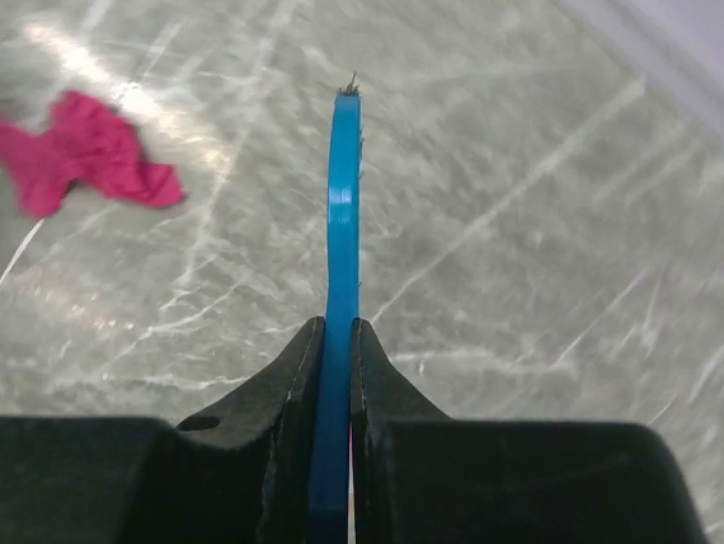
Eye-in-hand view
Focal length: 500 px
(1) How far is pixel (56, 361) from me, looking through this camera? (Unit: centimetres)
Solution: 31.4 cm.
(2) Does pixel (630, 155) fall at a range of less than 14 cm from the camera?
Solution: Nope.
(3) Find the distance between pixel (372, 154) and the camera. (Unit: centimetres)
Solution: 32.8 cm.
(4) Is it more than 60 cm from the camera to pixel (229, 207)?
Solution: Nope.
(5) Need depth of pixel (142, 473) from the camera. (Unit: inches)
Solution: 1.3 in.
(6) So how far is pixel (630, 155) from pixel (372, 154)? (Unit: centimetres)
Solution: 18.7 cm.
